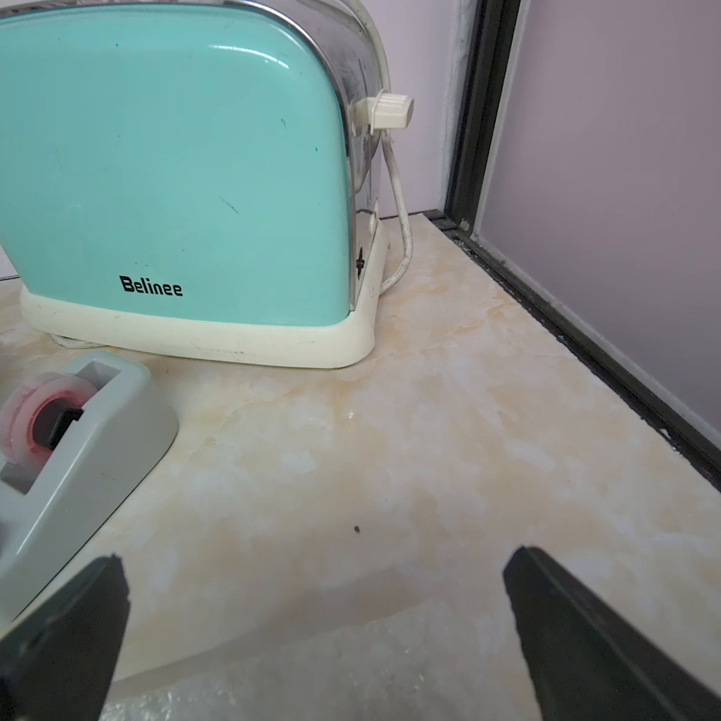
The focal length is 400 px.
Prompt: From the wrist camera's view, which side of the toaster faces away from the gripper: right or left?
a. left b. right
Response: a

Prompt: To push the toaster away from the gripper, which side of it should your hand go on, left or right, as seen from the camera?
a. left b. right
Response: b

